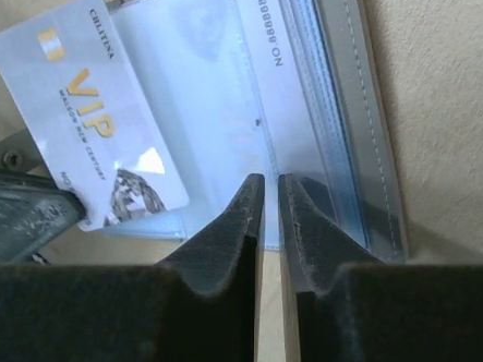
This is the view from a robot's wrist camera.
Q: Which way must the silver card at pixel column 87, row 127 move to reach the card holder at pixel column 355, row 62, left or right?
A: right
Q: If the gripper were moved 4 cm forward, would its fingertips pass beyond the white card at pixel column 277, row 28? Return a boolean.
A: true
Q: Vertically in the frame, which direction is the card holder at pixel column 355, row 62 from the silver card at pixel column 87, row 127: down or up?
A: up
Q: left or right: which way does the white card at pixel column 277, row 28 go to reach the card holder at pixel column 355, row 62?
A: right
